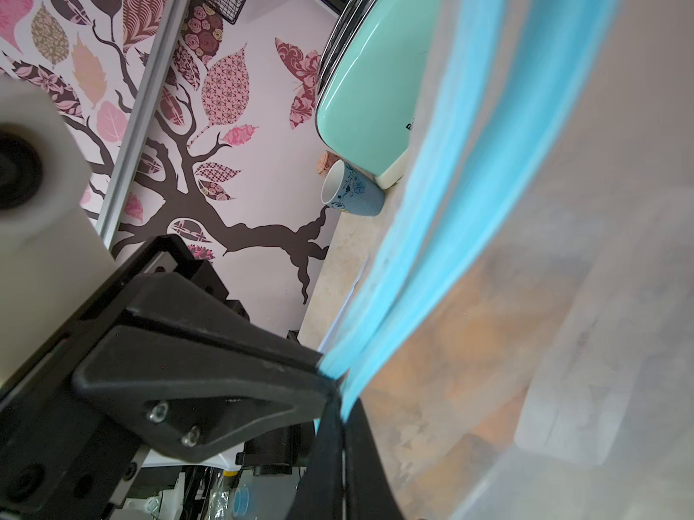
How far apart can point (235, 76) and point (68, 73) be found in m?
0.28

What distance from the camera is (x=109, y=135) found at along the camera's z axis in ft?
1.74

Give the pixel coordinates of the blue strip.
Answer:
[469, 227]

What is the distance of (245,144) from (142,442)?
0.62 metres

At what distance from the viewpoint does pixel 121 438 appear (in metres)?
0.11

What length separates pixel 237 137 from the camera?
2.062ft

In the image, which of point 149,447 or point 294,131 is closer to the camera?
point 149,447

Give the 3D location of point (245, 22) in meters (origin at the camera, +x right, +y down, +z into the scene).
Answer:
(-0.208, -0.456, 0.583)

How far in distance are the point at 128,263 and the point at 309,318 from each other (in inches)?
22.90

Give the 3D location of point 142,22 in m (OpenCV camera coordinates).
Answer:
(-0.371, -0.403, 0.512)

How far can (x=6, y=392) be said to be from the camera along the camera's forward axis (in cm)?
8.7

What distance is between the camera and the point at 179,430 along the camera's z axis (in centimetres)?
11.7

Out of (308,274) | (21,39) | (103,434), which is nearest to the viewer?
(103,434)

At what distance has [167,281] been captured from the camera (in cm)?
11.7

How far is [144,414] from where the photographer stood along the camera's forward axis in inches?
4.12

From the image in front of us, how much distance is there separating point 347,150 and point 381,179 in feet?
0.27

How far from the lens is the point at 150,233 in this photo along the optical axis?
600 millimetres

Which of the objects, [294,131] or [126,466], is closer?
[126,466]
